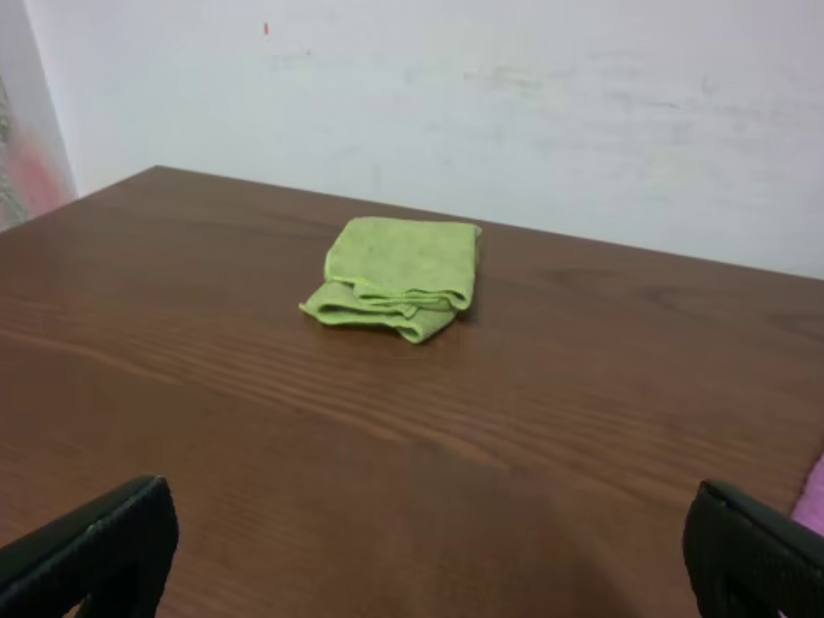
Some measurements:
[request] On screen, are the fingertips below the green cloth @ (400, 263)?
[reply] Yes.
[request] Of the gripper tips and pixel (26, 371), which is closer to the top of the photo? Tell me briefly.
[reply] Pixel (26, 371) is closer to the top edge than the gripper tips.
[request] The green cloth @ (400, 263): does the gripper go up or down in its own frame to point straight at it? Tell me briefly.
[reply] It's down.
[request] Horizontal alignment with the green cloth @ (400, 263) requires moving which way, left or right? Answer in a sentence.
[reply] From the hand's current position, the green cloth @ (400, 263) is to the left.
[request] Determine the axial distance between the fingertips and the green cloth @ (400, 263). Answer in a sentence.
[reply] Counting only the direction the gripper points, the green cloth @ (400, 263) is ahead of the jaw tips by 350 mm.
